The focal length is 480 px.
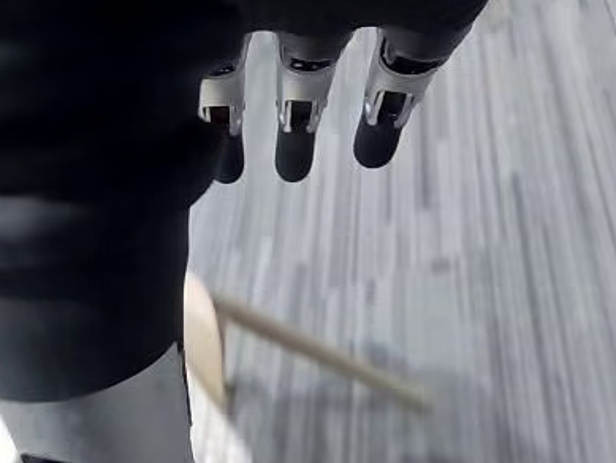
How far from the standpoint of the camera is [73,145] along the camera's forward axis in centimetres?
4.3

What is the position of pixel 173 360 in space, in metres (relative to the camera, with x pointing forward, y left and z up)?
(0.058, 0.017, -0.016)

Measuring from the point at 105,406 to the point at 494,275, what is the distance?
738mm

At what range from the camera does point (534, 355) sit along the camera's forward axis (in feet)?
2.078

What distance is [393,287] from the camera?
83.6 cm

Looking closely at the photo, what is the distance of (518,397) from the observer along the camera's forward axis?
61.9 cm

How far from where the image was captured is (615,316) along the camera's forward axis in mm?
600

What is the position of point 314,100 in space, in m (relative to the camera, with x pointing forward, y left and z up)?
(0.152, -0.001, 0.040)

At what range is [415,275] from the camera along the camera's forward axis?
818 millimetres

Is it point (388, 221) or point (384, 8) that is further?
point (388, 221)

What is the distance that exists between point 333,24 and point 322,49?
5.1cm

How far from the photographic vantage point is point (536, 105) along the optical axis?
0.834 metres

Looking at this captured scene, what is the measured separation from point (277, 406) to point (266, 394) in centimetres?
4.6

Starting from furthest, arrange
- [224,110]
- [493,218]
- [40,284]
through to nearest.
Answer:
[493,218] > [224,110] > [40,284]

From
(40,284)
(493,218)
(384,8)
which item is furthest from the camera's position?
(493,218)

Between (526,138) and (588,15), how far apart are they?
9.09 inches

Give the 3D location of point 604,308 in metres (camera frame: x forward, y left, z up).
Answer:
(0.611, -0.354, -0.095)

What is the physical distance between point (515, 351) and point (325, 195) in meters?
0.555

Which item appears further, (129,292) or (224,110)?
(224,110)

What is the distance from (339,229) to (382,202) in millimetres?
106

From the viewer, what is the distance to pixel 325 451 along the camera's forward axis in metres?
0.762

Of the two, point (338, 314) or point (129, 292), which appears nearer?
point (129, 292)

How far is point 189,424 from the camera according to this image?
0.066m
